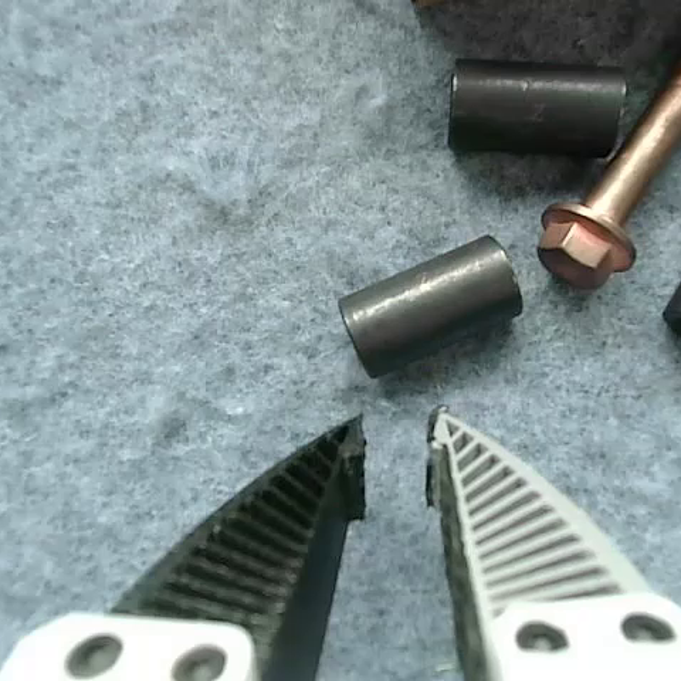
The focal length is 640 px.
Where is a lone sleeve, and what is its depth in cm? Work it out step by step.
Pixel: (430, 304)
Edges: (352, 341), (513, 269)
Span in the image = √((513 − 352)² + (341 − 269)²) = 176 px
Actual span ≈ 3.4 cm
Depth = focal length × actual span ÷ span in the image = 640 × 3.4 ÷ 176 = 12.4 cm
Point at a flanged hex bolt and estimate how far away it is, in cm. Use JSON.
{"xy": [586, 246], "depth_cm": 12.4}
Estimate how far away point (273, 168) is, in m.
0.145
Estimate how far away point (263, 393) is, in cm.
14.0
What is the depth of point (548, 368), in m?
0.137
